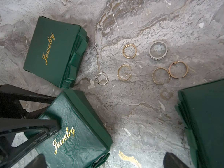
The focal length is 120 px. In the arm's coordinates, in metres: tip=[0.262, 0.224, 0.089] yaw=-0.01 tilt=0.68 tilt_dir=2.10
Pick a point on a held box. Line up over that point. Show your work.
Held box: pixel (74, 140)
Spot straight below the gripper: (130, 136)
Offset right in the image: about -0.056 m
Offset up in the image: about 0.000 m
Image right, in the arm's axes = (cos(yaw), sin(yaw)) = (cos(-0.01), sin(-0.01)) = (1.000, -0.010)
Image up, in the arm's axes = (-sin(yaw), cos(yaw)) = (0.010, 1.000)
Move = offset right * image right + offset up * image up = -0.056 * (1.000, -0.010) + 0.000 * (0.010, 1.000) = (-0.056, 0.001) m
Target = tip + move = (0.262, 0.224) + (-0.056, 0.001) = (0.206, 0.225) m
Length of the move = sqrt((-0.056)^2 + 0.001^2) = 0.056 m
Lined up before the move (within 0.02 m)? 0.056 >= 0.02, so no
